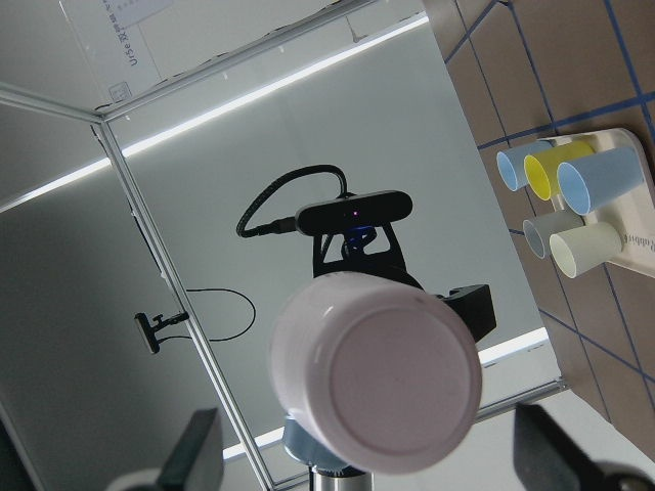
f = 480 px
more distant: the spot at (435, 168) or the spot at (445, 37) ... spot at (435, 168)
the spot at (578, 52) z-depth (centimeters) ... 64.9
distance camera to the spot at (407, 143) (centimeters) ... 225.2
estimated depth of the spot at (383, 383) (centimeters) ... 20.1
